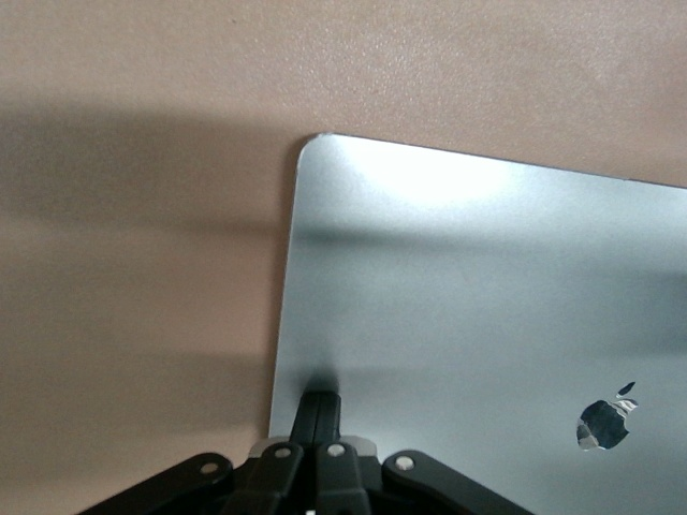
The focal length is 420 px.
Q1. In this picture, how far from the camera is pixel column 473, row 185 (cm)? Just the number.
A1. 14.7

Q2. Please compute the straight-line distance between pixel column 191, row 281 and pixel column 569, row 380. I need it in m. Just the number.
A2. 0.167

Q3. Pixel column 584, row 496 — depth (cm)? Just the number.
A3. 21.6

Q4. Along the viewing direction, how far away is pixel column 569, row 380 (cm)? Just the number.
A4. 18.6

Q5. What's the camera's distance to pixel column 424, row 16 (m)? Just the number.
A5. 0.128

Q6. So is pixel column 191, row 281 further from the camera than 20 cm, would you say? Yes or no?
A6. no

